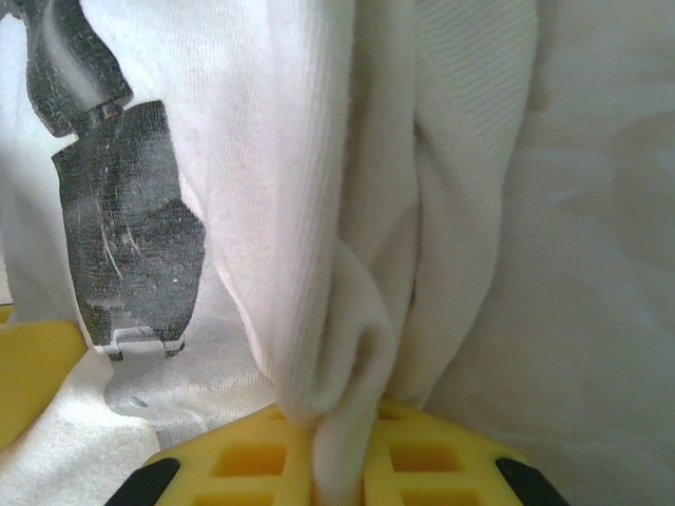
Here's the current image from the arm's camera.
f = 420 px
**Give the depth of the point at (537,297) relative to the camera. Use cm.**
7.7 cm

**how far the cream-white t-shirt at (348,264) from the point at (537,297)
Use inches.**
1.5 in

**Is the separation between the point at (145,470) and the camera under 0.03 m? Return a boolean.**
false

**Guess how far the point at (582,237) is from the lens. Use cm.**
7.1 cm

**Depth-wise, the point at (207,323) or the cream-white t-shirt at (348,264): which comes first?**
the cream-white t-shirt at (348,264)

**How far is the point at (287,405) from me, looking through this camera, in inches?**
2.7 in

